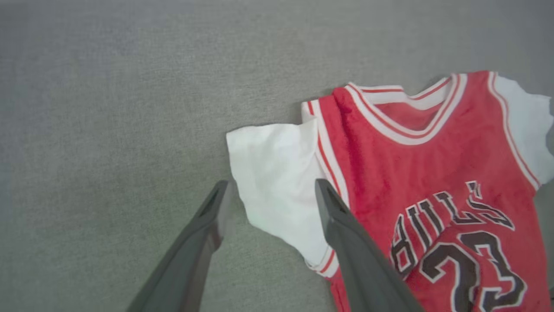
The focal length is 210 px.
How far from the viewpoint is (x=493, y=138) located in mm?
242

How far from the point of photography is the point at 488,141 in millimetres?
240

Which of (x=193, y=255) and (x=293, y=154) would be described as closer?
(x=193, y=255)

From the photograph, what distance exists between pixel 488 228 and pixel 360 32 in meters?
0.250

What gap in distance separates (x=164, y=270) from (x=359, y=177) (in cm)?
17.9

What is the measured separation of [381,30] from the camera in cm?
26.4

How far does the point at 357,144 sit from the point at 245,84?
0.125 meters

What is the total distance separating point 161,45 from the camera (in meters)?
0.212

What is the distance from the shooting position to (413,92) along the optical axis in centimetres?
24.5

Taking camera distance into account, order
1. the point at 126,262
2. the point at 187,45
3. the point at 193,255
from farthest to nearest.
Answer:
the point at 187,45
the point at 126,262
the point at 193,255

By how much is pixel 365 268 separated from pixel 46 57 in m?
0.307

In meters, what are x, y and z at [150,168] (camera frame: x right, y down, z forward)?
(-0.108, 0.016, 0.182)

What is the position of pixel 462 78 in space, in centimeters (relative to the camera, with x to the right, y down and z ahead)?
(22.0, -8.4, 24.0)

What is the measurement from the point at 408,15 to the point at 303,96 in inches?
8.35

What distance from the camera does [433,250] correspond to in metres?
0.189

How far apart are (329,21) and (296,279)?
11.15 inches

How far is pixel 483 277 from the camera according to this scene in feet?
0.521

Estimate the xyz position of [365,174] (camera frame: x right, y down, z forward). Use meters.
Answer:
(0.085, 0.023, 0.199)

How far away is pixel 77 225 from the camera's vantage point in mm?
165

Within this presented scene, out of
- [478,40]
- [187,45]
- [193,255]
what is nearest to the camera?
[193,255]

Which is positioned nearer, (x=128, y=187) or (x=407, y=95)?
(x=128, y=187)

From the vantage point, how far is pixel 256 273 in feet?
0.598

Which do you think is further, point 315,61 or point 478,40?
point 478,40
